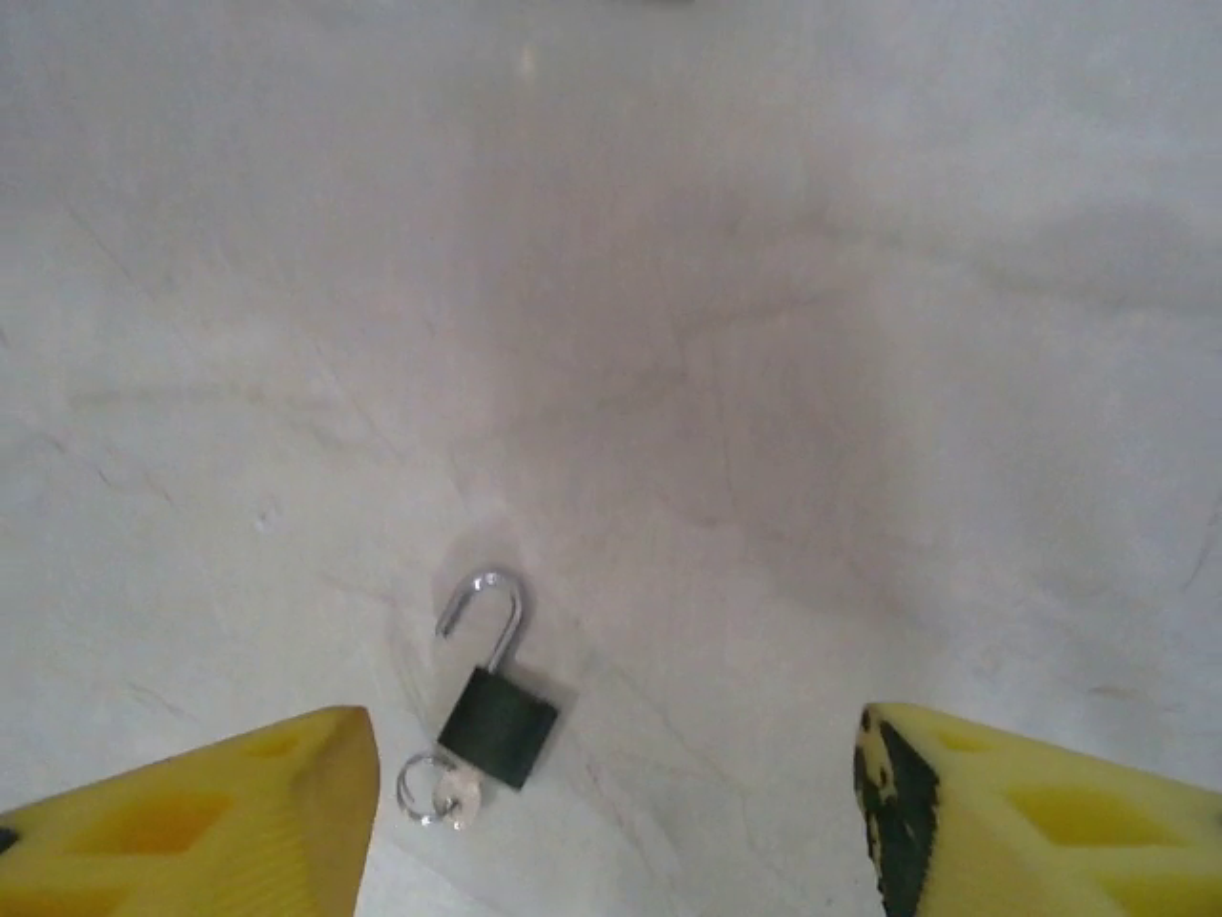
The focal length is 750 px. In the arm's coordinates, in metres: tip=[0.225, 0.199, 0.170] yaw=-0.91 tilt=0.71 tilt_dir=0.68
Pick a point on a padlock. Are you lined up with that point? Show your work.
Padlock: pixel (499, 717)
Where the gripper would land if it went straight down: (624, 687)
Gap right in the picture ≈ -0.040 m
Gap up in the picture ≈ -0.008 m
Picture right, in the arm's axes = (cos(yaw), sin(yaw)) = (cos(-0.91), sin(-0.91)) = (0.614, -0.790)
Picture up, in the arm's axes = (-sin(yaw), cos(yaw)) = (0.790, 0.614)
Move = gap right × picture right + gap up × picture up = -0.040 × (0.614, -0.790) + (-0.008) × (0.790, 0.614) = (-0.031, 0.027) m
Goal = tip + move = (0.225, 0.199) + (-0.031, 0.027) = (0.194, 0.226) m
Distance to move = √((-0.031)² + 0.027²) = 0.041 m
Lined up (within 0.02 m)? 0.041 ≥ 0.02, so no
